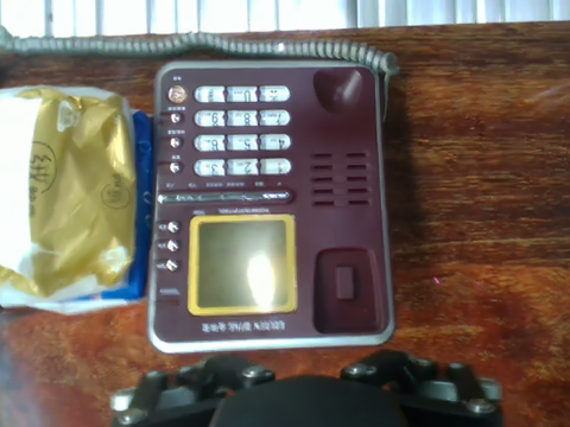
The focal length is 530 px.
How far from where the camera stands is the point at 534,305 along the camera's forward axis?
413mm

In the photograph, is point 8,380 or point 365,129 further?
point 8,380

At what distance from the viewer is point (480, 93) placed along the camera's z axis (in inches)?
16.38

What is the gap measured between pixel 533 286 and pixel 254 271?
22.2 cm

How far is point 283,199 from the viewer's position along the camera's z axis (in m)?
0.374

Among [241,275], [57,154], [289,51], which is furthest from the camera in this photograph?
[289,51]

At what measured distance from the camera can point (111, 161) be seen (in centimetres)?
35.8

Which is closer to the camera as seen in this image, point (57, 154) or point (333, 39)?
point (57, 154)

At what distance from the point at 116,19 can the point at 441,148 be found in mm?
272

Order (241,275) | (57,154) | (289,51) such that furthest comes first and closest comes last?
1. (289,51)
2. (241,275)
3. (57,154)

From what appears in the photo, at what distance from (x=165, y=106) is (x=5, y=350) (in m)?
0.223

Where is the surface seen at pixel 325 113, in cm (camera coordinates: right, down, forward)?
(3.0, -7.2, 38.5)

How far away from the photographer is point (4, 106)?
0.348m

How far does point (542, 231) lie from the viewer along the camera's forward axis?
41.4cm

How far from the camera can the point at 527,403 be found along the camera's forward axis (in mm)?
411

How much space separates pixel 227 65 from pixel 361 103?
10.2 centimetres

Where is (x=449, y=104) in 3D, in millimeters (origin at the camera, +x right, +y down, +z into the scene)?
(130, -86, 417)

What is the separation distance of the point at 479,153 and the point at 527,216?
0.063 m

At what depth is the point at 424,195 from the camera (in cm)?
41.7

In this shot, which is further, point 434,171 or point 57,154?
point 434,171

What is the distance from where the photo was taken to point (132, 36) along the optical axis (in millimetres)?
422

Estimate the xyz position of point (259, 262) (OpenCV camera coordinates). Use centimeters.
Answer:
(-1.7, 3.3, 36.5)

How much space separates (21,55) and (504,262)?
40.7 cm
